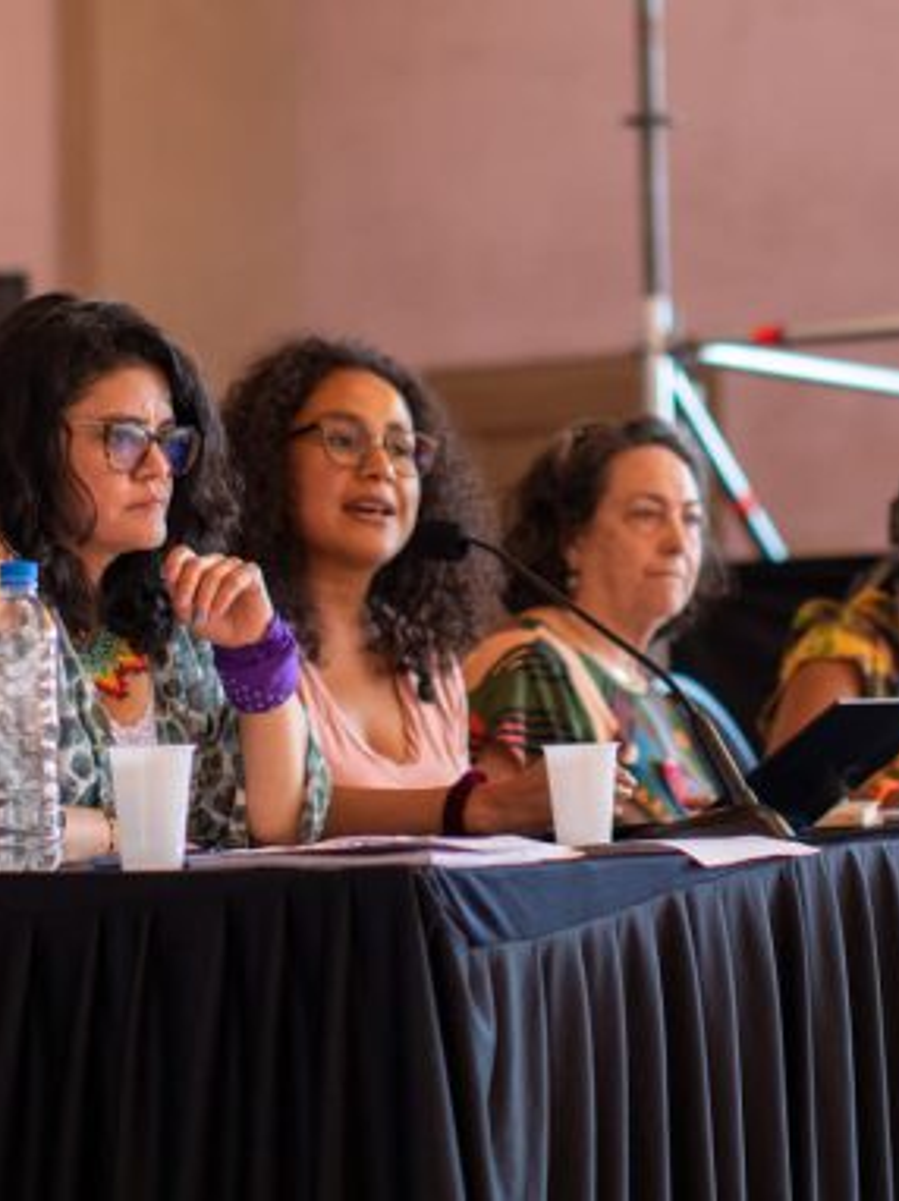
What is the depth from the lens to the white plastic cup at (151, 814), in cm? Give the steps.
Edge pixels: (152, 743), (151, 870)
True span across the line of sight ≈ 8.5 cm
Apparent span = sqrt((152 - 151)^2 + (870 - 743)^2) = 127 px
Focal length ≈ 4960 px
Depth = focal length * true span / apparent span = 4960 * 8.5 / 127 = 332.0 cm
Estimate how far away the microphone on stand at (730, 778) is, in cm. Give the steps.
Edge pixels: (452, 520), (762, 834)
True span across the line of sight ≈ 38.2 cm
Apparent span = sqrt((762 - 452)^2 + (834 - 520)^2) = 441 px
Depth = focal length * true span / apparent span = 4960 * 38.2 / 441 = 429.6 cm
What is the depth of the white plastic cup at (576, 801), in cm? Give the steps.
Edge pixels: (579, 743), (579, 848)
True span across the line of sight ≈ 8.6 cm
Apparent span = 848 - 743 = 105 px
Depth = focal length * true span / apparent span = 4960 * 8.6 / 105 = 406.2 cm
